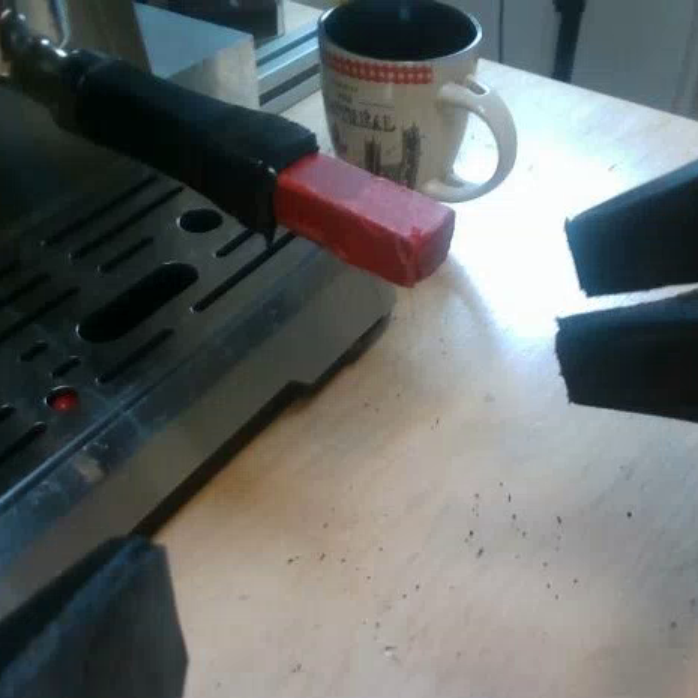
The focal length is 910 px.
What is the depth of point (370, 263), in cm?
24.8
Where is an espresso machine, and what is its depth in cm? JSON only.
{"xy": [129, 330], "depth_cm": 33.7}
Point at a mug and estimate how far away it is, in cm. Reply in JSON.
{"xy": [413, 119], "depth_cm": 44.2}
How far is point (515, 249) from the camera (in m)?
0.49
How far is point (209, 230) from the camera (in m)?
0.40
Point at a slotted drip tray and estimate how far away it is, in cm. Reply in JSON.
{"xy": [89, 330], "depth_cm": 34.3}
